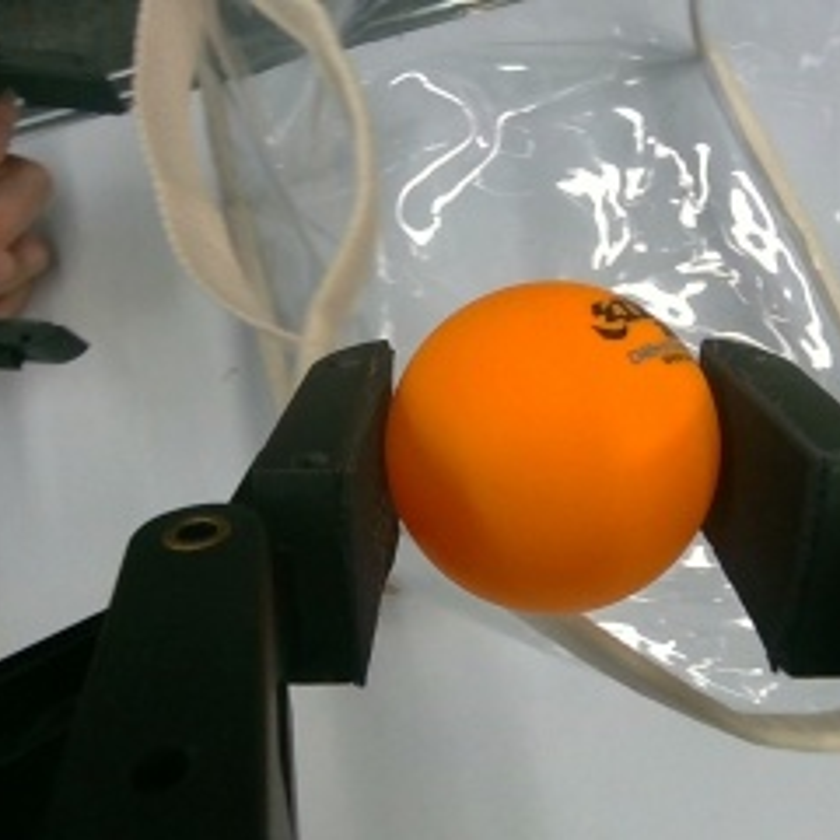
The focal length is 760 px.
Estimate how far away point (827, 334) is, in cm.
32.6
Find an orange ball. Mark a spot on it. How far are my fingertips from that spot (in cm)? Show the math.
Where the fingertips would meet: pixel (551, 478), depth ≈ 11.2 cm
Orange ball: pixel (551, 432), depth ≈ 8.9 cm
Forward = object depth - fingertip depth = 8.9 - 11.2 = -2.3 cm
Right of the fingertips ≈ -0.2 cm
Down from the fingertips ≈ -0.7 cm
Straight-line distance = sqrt(forward^2 + right^2 + down^2) = sqrt((-2.3)^2 + (-0.2)^2 + (-0.7)^2) = 2.4 cm
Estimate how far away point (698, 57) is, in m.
0.361
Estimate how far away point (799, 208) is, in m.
0.337
